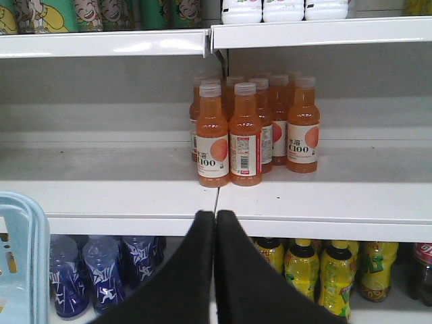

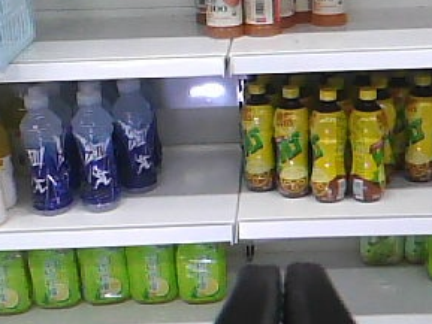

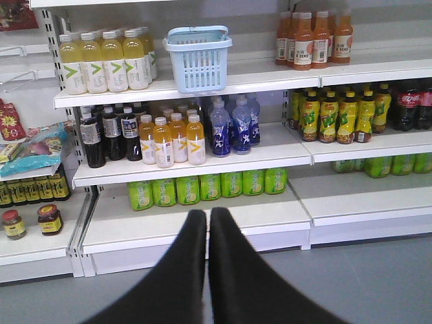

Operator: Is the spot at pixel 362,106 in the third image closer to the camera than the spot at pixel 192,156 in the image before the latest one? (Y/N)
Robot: Y
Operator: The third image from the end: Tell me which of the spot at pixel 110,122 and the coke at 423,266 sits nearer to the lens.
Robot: The coke at 423,266
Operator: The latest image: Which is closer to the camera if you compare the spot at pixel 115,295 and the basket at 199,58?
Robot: The basket at 199,58
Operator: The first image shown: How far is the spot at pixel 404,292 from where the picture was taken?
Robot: 76.6 centimeters
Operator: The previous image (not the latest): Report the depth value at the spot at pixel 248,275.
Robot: 11.0 centimeters
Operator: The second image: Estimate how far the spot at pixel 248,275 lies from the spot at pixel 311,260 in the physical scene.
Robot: 153.9 centimeters
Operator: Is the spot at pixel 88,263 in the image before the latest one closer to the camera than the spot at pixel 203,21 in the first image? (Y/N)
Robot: N
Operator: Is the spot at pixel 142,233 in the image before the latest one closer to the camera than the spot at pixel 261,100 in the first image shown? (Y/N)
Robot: N
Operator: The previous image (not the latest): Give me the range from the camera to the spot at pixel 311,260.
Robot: 162.2 centimeters
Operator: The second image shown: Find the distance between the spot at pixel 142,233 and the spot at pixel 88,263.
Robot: 26.5 centimeters
